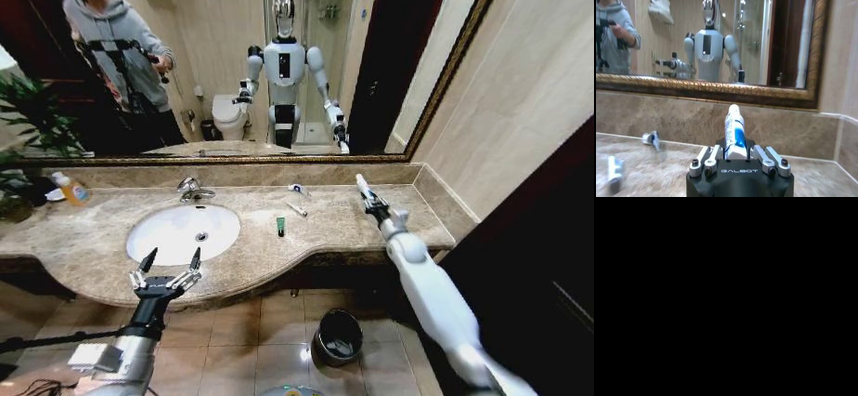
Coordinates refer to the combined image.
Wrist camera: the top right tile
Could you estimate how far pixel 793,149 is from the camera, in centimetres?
45.4 cm

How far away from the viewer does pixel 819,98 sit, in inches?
17.2 in

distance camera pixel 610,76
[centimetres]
49.5 cm

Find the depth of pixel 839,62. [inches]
16.5 in

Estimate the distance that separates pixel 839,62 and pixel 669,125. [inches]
23.5 in

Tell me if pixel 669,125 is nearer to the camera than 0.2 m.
no

